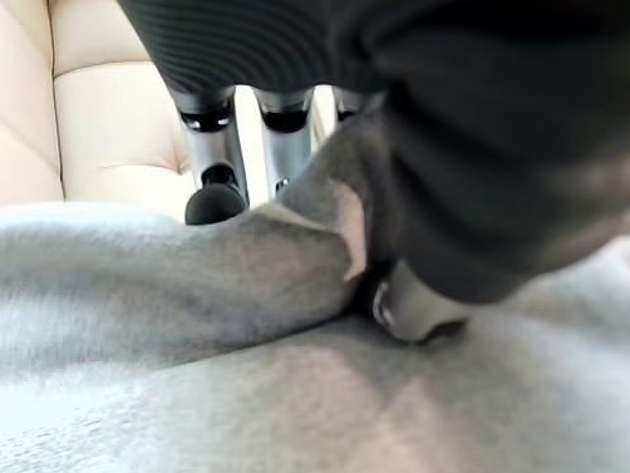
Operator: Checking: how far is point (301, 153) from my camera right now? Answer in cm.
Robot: 14.7cm.
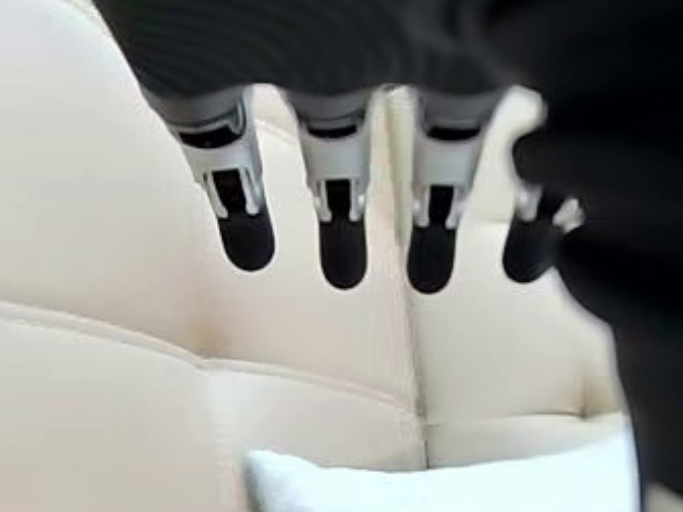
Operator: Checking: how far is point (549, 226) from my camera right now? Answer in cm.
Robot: 17.5cm.
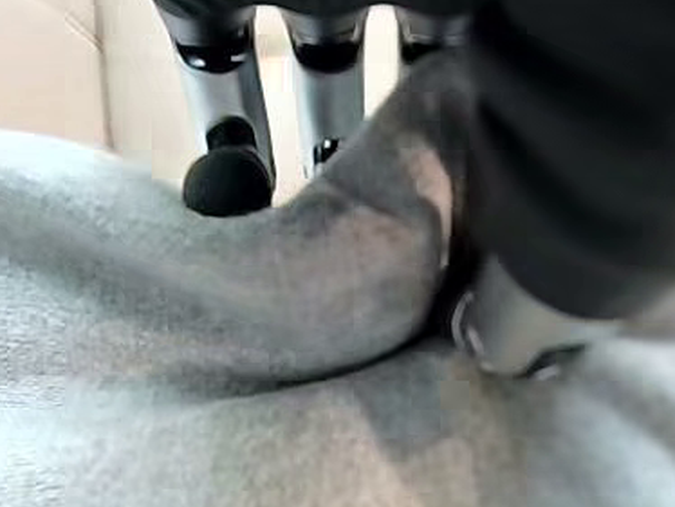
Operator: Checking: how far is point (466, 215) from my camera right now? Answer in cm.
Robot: 8.7cm.
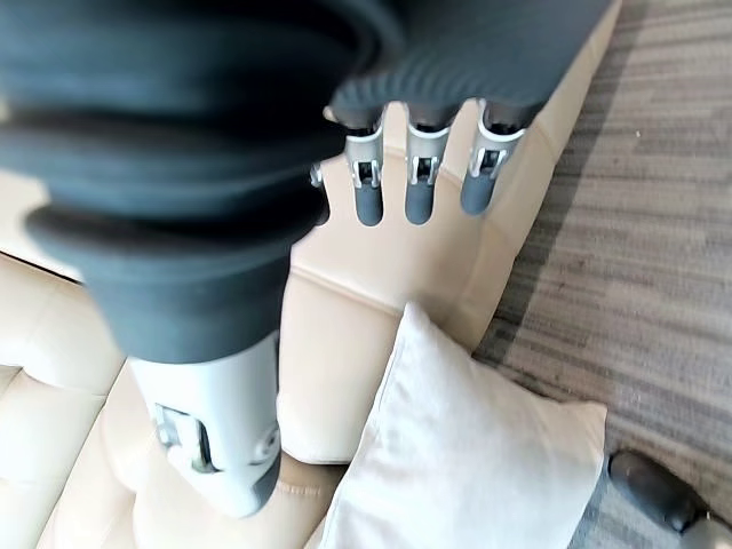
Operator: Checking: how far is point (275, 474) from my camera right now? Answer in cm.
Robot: 8.9cm.
